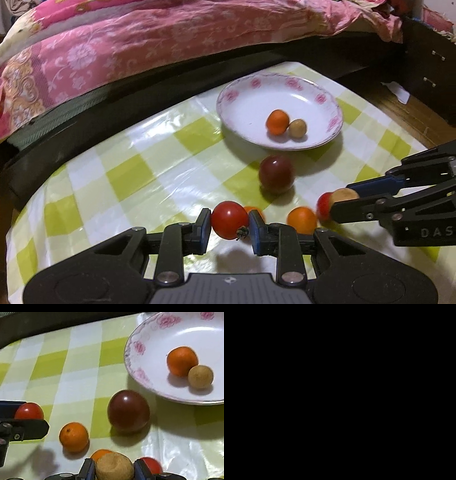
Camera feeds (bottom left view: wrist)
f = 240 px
Query: For my lab report, what is the width of the dark purple fruit at (128, 410)?
Result: Around 4.2 cm.
Query: Say which is more distant from the camera: the dark purple fruit at (128, 410) or the tan longan at (114, 471).
Result: The dark purple fruit.
